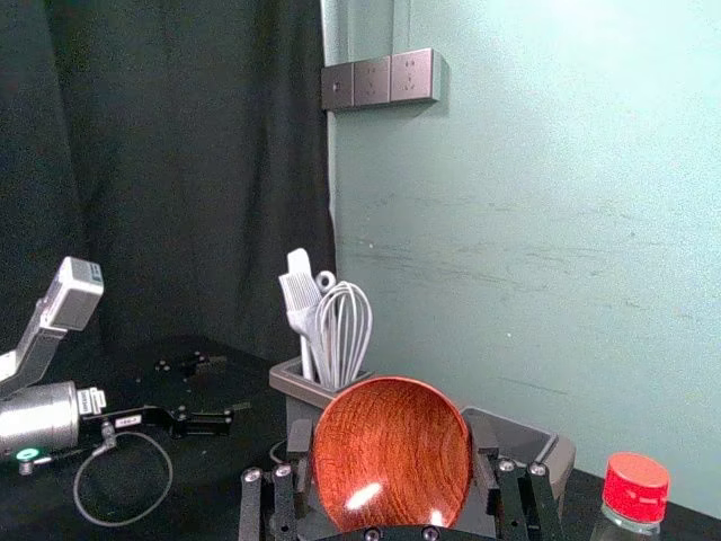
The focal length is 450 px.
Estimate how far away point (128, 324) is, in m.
0.818
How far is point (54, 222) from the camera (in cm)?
69.9
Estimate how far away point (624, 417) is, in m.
0.732
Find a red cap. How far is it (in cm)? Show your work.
Pixel: (637, 481)
Opposite edges: (631, 519), (642, 456)
Size in pixels = sqrt((642 - 631)^2 + (519 - 456)^2) = 64 px
Physical size ≈ 3.4 cm
Depth = focal length * physical size / size in pixels = 450 * 3.4 / 64 = 23.9 cm
